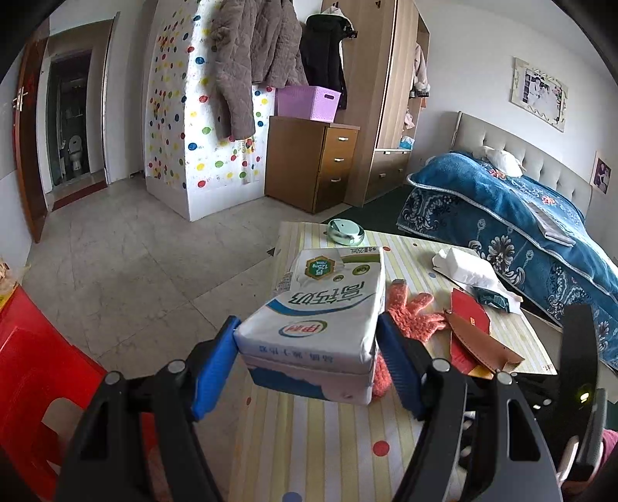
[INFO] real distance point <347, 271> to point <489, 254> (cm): 64.4
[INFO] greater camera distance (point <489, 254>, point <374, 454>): point <489, 254>
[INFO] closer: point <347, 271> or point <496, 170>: point <347, 271>
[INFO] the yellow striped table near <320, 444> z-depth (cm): 15.0
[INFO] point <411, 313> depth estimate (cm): 27.1
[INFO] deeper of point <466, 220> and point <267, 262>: point <267, 262>
